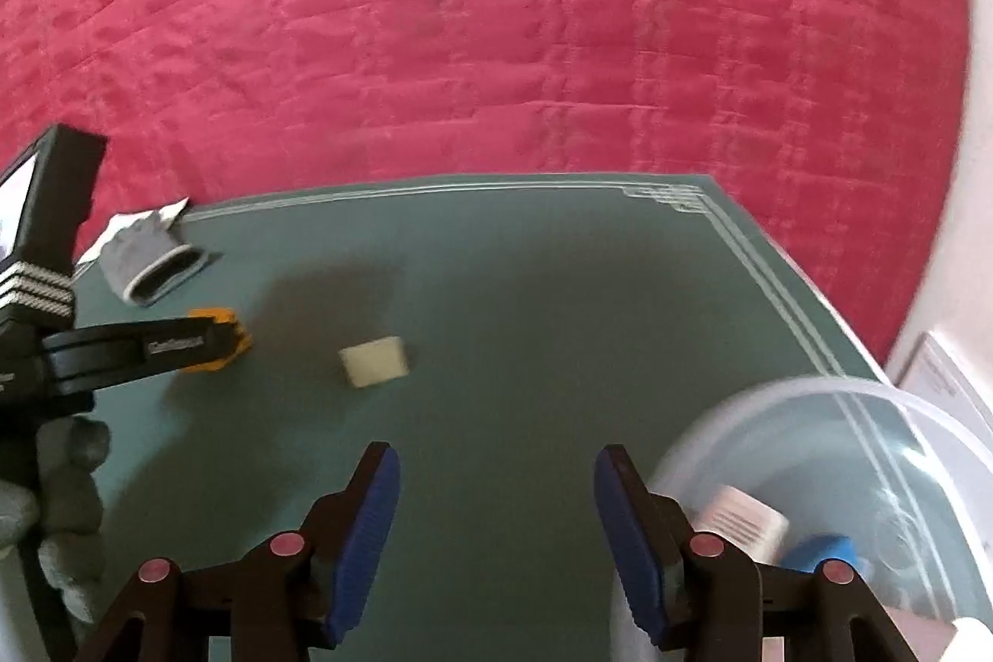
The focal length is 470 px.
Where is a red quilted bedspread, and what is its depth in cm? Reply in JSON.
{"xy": [294, 1], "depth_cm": 37.8}
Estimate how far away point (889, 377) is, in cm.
67.8
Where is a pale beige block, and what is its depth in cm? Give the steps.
Location: (371, 362)
Opposite edges: (346, 370), (405, 353)
Span in the image = √((405 - 346)² + (370 - 353)²) = 61 px
True span ≈ 3.3 cm
Distance = focal length × true span / span in the image = 470 × 3.3 / 61 = 25.4 cm
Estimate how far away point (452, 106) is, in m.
0.46
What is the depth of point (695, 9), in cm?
38.2
